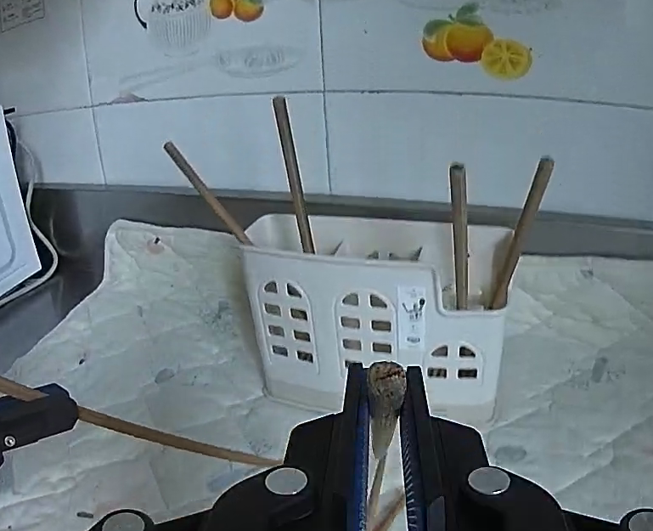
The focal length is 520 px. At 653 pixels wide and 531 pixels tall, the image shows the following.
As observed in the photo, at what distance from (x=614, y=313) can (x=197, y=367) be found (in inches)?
15.68

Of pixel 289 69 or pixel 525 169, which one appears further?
pixel 289 69

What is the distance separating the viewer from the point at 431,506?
2.99 inches

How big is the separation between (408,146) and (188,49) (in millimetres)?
268

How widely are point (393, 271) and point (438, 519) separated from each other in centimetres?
26.6

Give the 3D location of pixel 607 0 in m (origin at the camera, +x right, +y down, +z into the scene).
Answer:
(0.237, -0.229, 0.360)

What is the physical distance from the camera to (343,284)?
0.353 metres

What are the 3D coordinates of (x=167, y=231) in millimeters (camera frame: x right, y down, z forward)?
(-190, -39, 606)

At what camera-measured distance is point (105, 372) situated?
47.6cm

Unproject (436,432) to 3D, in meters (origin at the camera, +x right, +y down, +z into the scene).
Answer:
(0.021, 0.033, 0.097)

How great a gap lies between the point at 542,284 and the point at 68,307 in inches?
22.31

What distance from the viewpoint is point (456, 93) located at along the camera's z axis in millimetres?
452

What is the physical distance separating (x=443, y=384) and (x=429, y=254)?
0.323 feet

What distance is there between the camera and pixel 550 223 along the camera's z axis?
452 mm

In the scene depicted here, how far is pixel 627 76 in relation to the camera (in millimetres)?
383

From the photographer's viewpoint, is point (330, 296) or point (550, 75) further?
point (550, 75)

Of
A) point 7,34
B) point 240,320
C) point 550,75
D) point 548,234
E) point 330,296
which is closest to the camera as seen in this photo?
point 330,296

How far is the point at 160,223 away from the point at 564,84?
47.9 cm

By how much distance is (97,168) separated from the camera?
2.170 ft

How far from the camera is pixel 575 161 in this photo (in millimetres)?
436

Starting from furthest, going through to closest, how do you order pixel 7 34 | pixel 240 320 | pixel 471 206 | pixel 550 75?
pixel 7 34 > pixel 240 320 > pixel 471 206 > pixel 550 75

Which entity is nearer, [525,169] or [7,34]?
[525,169]

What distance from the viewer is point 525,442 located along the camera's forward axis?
35.8cm
